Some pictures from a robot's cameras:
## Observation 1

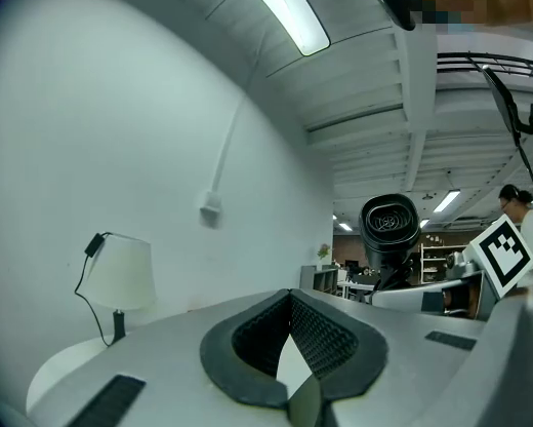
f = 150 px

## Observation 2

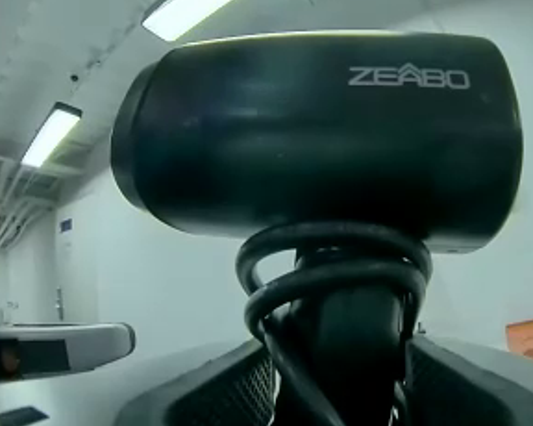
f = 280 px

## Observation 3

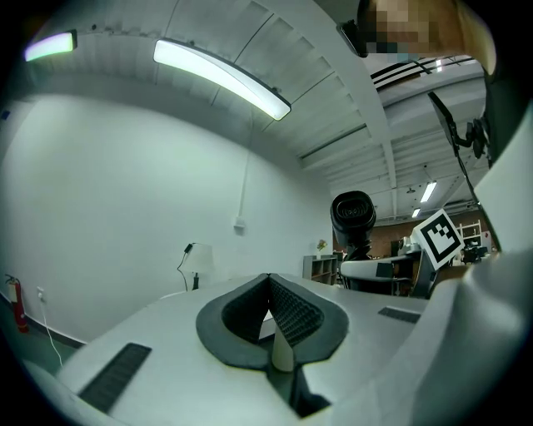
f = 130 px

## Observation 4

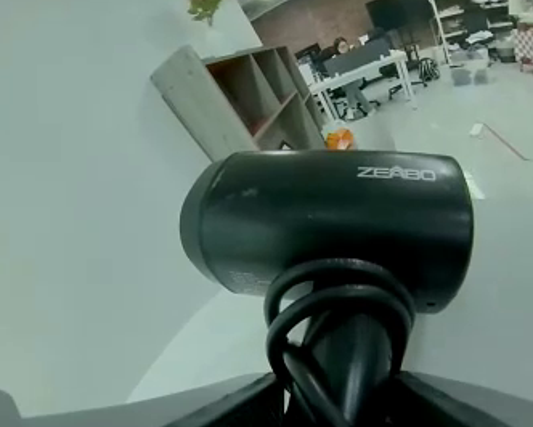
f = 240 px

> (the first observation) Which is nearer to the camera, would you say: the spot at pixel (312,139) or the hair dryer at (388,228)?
the hair dryer at (388,228)
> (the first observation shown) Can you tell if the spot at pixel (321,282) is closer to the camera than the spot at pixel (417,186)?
yes
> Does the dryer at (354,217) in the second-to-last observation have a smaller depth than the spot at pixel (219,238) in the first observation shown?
yes
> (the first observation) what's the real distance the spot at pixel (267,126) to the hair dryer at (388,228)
4.1 feet
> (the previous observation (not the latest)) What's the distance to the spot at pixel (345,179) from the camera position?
8.3 feet
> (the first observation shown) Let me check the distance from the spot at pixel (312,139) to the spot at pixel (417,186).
8.5 feet
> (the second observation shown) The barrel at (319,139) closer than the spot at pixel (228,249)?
yes
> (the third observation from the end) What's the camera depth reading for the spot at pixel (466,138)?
0.2 feet
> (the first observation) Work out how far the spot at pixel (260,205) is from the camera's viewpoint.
3.5 feet
